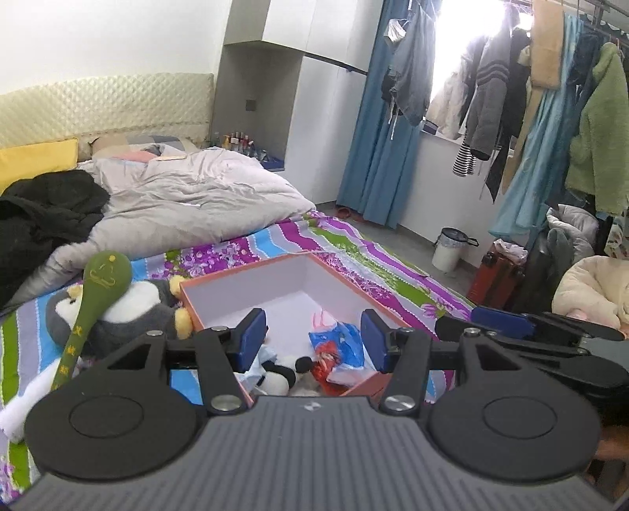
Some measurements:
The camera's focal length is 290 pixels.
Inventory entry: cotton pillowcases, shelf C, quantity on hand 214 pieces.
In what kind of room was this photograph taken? It was taken in a bedroom.
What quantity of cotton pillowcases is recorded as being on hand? 214 pieces
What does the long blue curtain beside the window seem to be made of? Woven fabric
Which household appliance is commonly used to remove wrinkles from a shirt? A clothes iron
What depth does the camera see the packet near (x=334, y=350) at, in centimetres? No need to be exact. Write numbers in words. Fifty-one centimetres
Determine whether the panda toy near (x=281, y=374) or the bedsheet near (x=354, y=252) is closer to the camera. The panda toy
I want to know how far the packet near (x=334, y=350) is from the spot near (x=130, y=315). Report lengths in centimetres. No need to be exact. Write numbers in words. Thirty-seven centimetres
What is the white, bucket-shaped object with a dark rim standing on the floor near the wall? It appears to be a small waste bin.
